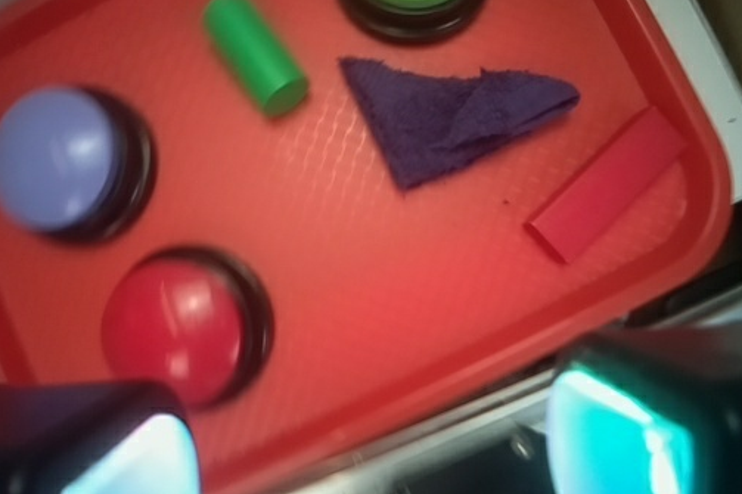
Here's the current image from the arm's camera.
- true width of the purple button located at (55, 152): 0.075 meters.
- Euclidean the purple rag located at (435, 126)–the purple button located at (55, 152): 0.198 meters.
